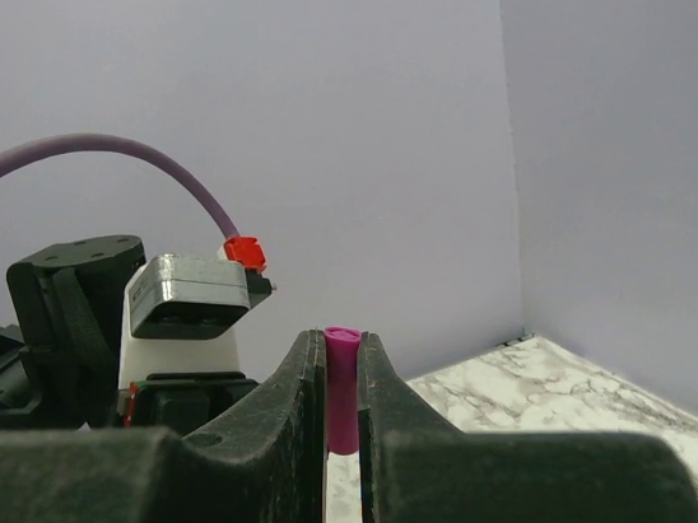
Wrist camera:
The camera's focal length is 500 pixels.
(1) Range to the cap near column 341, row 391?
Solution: Its depth is about 0.141 m.
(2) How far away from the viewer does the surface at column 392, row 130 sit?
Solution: The camera is 0.733 m from the surface at column 392, row 130.
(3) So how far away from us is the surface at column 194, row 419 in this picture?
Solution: 0.212 m.
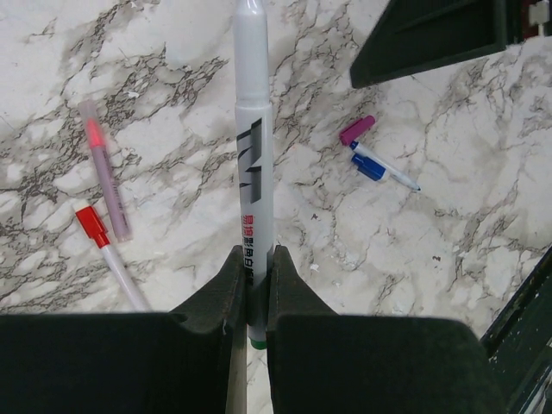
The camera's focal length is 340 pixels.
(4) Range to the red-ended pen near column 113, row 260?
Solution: Its depth is about 0.265 m.
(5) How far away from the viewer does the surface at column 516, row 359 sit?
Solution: The camera is 0.351 m from the surface at column 516, row 359.
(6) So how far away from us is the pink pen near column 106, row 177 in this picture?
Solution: 0.270 m.
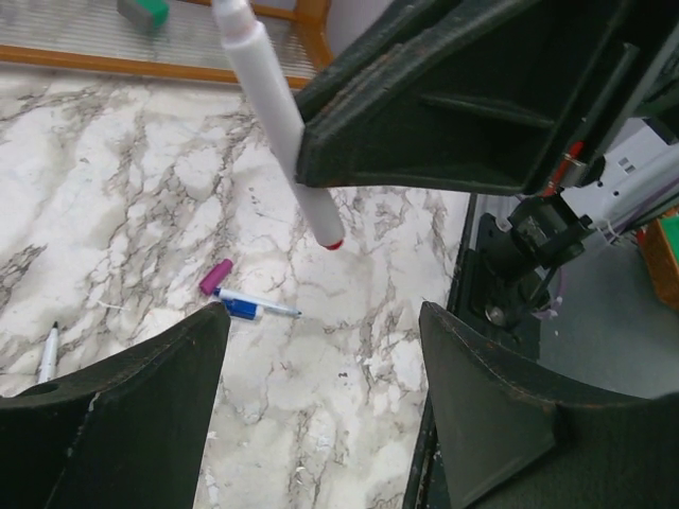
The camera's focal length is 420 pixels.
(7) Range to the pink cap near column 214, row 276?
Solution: Its depth is about 0.389 m.
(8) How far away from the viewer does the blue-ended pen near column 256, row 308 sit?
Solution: The camera is 0.388 m from the blue-ended pen near column 256, row 308.
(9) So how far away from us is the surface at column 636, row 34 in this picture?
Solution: 0.116 m.
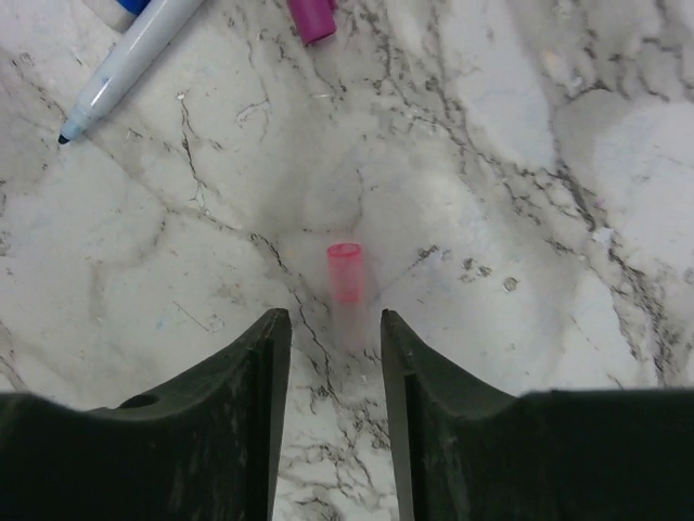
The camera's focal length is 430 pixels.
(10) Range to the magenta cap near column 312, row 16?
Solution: Its depth is about 0.119 m.
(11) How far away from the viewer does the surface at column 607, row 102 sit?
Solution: The camera is 0.139 m from the surface at column 607, row 102.
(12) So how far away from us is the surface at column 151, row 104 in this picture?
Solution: 0.133 m.
